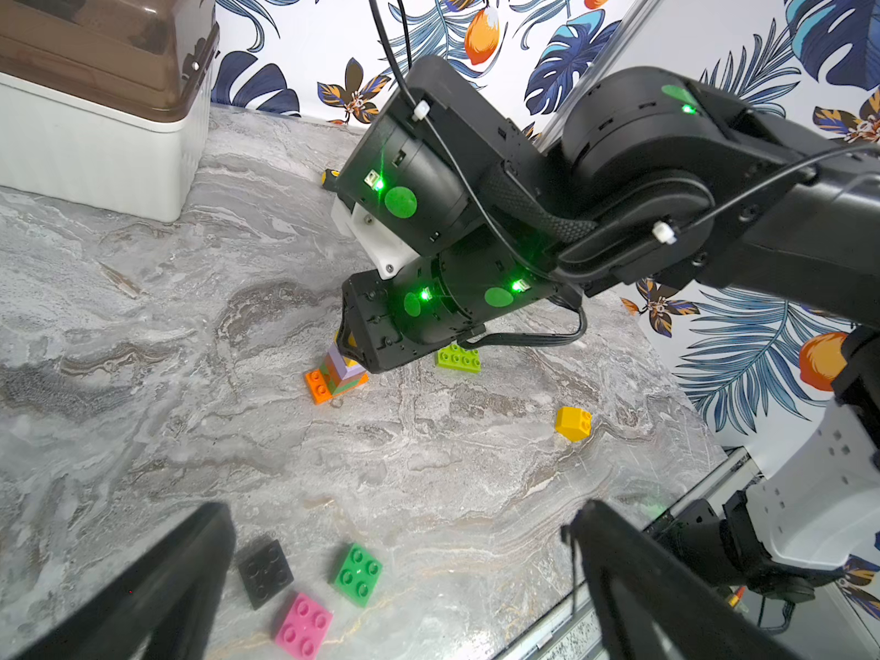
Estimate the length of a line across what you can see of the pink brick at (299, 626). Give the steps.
True size ≈ 3.3 cm
Edge pixels: (285, 619), (324, 638)
Size in the image = √((324 - 285)² + (638 - 619)²) = 43 px
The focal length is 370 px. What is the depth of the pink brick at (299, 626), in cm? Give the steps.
Depth = focal length · true size / size in the image = 370 · 3.3 / 43 = 28.4 cm
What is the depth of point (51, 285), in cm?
33.8
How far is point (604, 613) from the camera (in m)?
0.09
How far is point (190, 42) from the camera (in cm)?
33.3
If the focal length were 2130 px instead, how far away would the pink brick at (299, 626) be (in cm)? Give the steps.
Depth = focal length · true size / size in the image = 2130 · 3.3 / 43 = 163.5 cm
